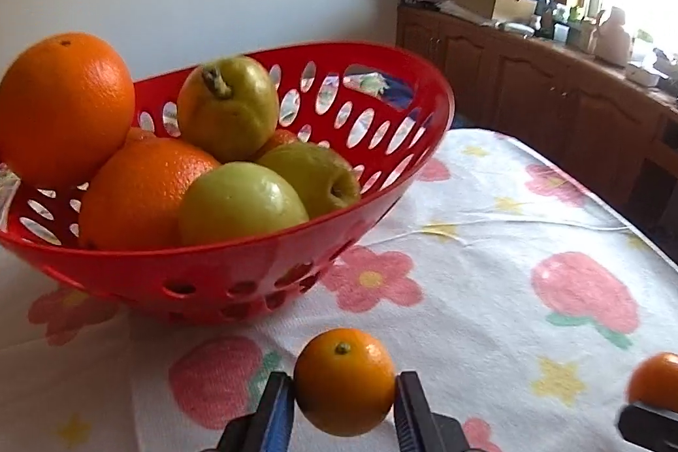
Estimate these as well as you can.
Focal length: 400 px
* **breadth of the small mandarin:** 3 centimeters
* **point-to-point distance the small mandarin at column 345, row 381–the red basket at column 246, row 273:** 4 centimeters
